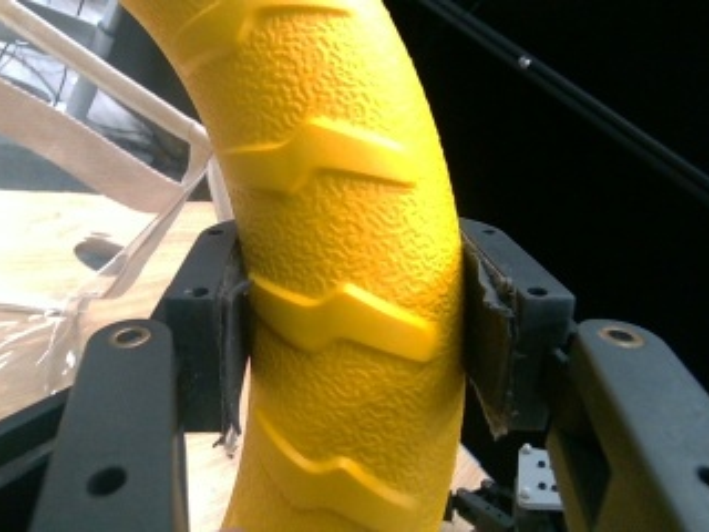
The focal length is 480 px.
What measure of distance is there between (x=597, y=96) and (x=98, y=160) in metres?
1.091

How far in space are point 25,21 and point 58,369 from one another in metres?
0.203

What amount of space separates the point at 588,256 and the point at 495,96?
43.1 cm

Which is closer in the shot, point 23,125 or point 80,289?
point 23,125

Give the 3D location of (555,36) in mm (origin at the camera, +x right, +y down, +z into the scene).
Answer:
(440, -507, 1093)

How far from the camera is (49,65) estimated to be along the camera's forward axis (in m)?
0.207

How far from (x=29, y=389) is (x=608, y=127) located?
3.677 ft

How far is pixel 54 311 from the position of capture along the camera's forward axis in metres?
0.322

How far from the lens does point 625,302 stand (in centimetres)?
108.2

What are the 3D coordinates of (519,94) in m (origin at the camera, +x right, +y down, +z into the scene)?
(0.381, -0.399, 1.146)

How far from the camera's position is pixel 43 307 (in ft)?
1.043

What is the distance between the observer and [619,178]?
1.055 meters

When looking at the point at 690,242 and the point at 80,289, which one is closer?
the point at 80,289

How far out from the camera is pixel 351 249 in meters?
0.082

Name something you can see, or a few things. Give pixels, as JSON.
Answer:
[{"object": "ring", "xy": [346, 275]}]

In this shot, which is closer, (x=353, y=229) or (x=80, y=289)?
(x=353, y=229)

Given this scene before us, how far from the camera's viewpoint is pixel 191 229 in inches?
19.72

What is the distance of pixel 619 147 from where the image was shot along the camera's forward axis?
104.8 centimetres
